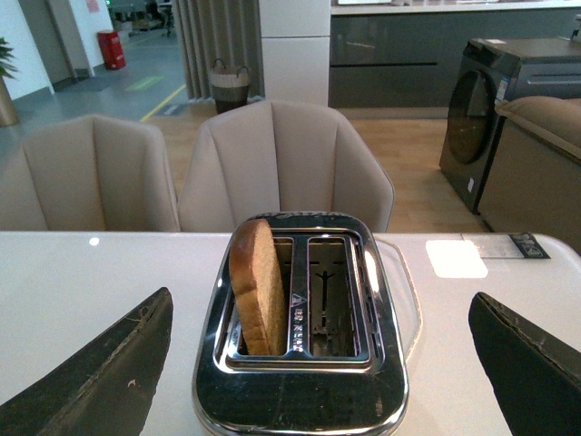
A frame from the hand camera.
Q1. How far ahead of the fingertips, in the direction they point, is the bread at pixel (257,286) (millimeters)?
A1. Approx. 136 mm.

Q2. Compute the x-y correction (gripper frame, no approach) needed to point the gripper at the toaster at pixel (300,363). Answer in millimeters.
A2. Go 2 mm to the left and 141 mm down.

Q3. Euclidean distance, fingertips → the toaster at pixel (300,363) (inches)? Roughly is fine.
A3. Estimated at 7 in.

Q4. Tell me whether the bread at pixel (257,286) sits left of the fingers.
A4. yep

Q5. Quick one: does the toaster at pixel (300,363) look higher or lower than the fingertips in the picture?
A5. In the picture, the toaster at pixel (300,363) appears lower than the fingertips.

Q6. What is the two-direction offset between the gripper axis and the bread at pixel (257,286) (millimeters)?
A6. To line the gripper up with the bread at pixel (257,286) in its own frame, it should move 34 mm to the left and 109 mm down.

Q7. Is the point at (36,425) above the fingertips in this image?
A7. Nope.

